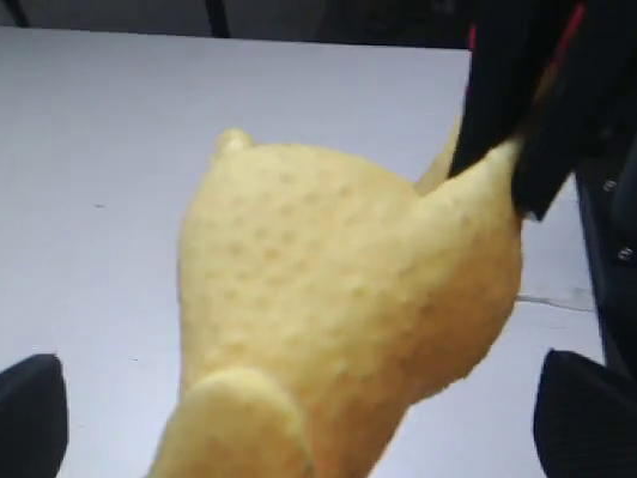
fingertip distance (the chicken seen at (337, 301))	30 millimeters
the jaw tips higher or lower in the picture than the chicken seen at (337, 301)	lower
